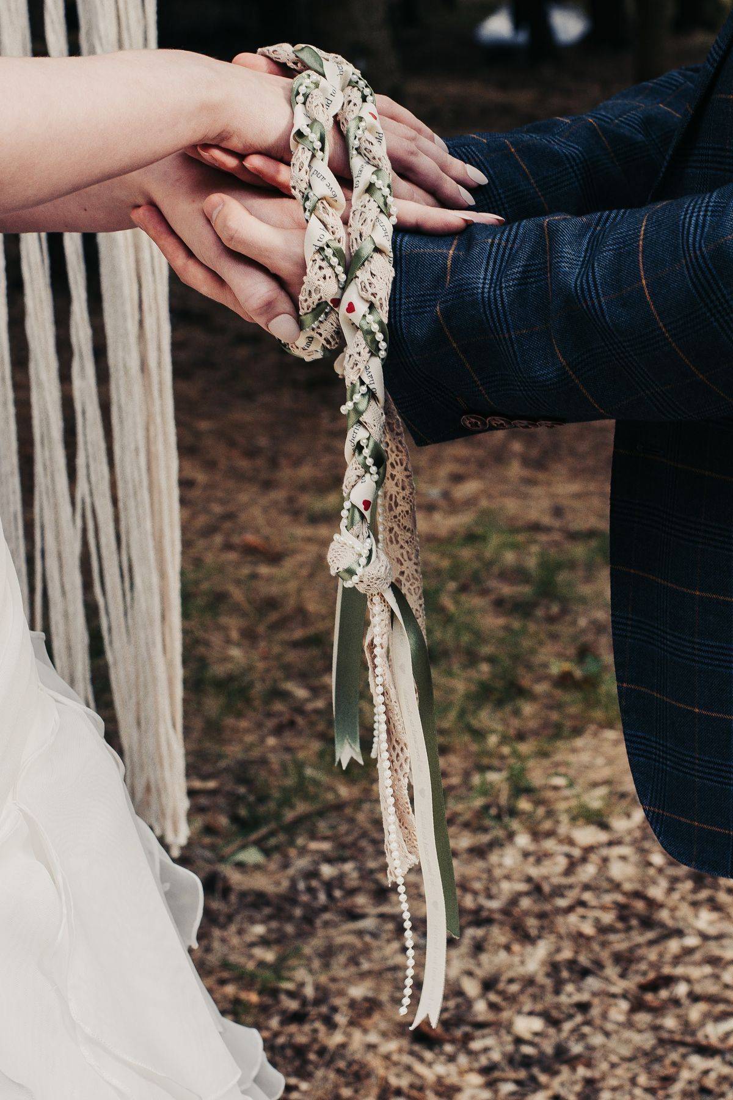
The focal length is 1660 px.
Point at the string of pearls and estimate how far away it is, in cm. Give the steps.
Pixel: (387, 778)
Endpoints: (374, 596), (407, 1012)
Span in pixels = √((407 - 374)² + (1012 - 596)²) = 417 px
Actual span ≈ 27.7 cm
Distance = focal length × actual span / span in pixels = 1660 × 27.7 / 417 = 110.3 cm
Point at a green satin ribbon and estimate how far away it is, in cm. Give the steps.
Pixel: (434, 759)
Endpoints: (394, 584), (457, 934)
Span in pixels = √((457 - 394)² + (934 - 584)²) = 356 px
Actual span ≈ 24.1 cm
Distance = focal length × actual span / span in pixels = 1660 × 24.1 / 356 = 112.4 cm
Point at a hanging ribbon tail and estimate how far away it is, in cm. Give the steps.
Pixel: (424, 799)
Endpoints: (394, 588), (434, 1026)
Span in pixels = √((434 - 394)² + (1026 - 588)²) = 440 px
Actual span ≈ 29.8 cm
Distance = focal length × actual span / span in pixels = 1660 × 29.8 / 440 = 112.4 cm
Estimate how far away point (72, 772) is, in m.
1.051
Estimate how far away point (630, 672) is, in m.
1.163
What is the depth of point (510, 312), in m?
1.039
